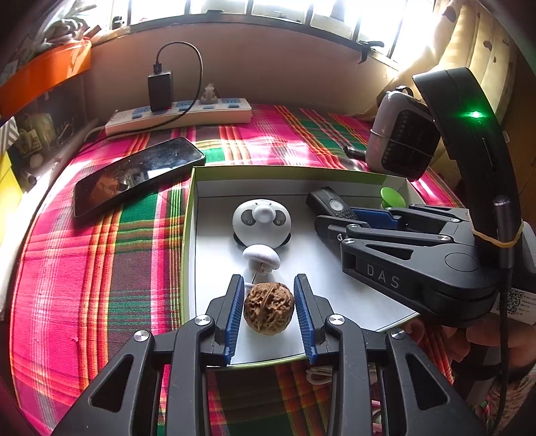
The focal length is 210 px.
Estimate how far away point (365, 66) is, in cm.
38.1
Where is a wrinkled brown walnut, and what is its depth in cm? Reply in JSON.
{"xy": [268, 306], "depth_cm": 10.3}
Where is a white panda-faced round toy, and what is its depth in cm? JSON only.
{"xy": [259, 221], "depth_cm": 15.0}
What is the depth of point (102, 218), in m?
0.150
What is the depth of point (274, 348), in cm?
11.3
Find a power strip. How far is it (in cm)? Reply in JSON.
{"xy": [229, 111], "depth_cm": 28.6}
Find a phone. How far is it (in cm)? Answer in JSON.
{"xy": [107, 188], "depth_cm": 16.2}
